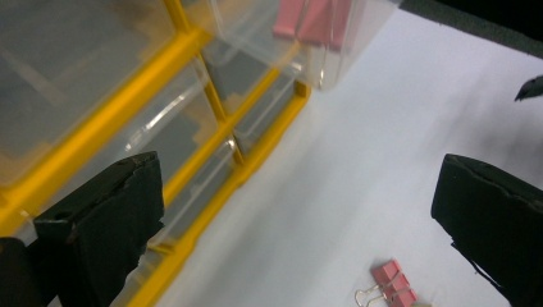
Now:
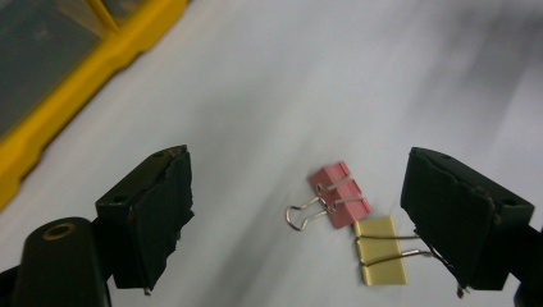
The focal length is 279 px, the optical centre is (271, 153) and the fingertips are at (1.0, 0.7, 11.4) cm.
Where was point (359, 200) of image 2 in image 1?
[408, 290]
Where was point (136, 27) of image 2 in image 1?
[254, 159]
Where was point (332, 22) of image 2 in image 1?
[385, 147]
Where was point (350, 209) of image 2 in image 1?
[402, 299]
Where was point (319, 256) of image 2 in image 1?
out of view
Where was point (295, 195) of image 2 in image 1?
[361, 281]
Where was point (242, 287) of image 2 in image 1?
out of view
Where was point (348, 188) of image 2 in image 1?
[400, 280]
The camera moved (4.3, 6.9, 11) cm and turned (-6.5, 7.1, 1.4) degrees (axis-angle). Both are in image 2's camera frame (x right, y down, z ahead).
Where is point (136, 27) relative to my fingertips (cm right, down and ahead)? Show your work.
In image 1: (254, 159)
Lens distortion: small
Corrected for the turn = (254, 159) rotated by (6.5, -7.1, -1.4) degrees = (218, 128)
Disparity in y = 128 - 27 = 101 px
Pixels from centre = 128 - 153 = -25 px
Depth = (focal length * move down - pixels from centre * move ahead) / disparity = (279 * 6.9 - (-25) * 11) / 101 = (1925.1 - (-275)) / 101 = 2200.1 / 101 = 21.8 cm
Right of the camera: about -10.7 cm
Down from the camera: about -10.0 cm
Offset = (right, down, depth) - fingertips = (-10.7, -10.0, 21.8) - (1.0, 0.7, 11.4) = (-11.7, -10.7, 10.4) cm
Would closing now pinch that exact spot? no
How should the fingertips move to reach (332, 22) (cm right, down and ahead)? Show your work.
In image 1: (385, 147)
Lens distortion: small
Corrected for the turn = (385, 147) rotated by (6.5, -7.1, -1.4) degrees = (347, 114)
Disparity in y = 114 - 22 = 92 px
Pixels from centre = 114 - 153 = -39 px
Depth = (focal length * move down - pixels from centre * move ahead) / disparity = (279 * 6.9 - (-39) * 11) / 92 = (1925.1 - (-429)) / 92 = 2354.1 / 92 = 25.6 cm
Right of the camera = (x - centre x) * depth / focal length = (332 - 271) * 25.6 / 279 = 5.6 cm
Down from the camera = (y - centre y) * depth / focal length = (22 - 153) * 25.6 / 279 = -12.0 cm
Offset = (right, down, depth) - fingertips = (5.6, -12.0, 25.6) - (1.0, 0.7, 11.4) = (4.6, -12.7, 14.2) cm
Would closing now pinch that exact spot? no
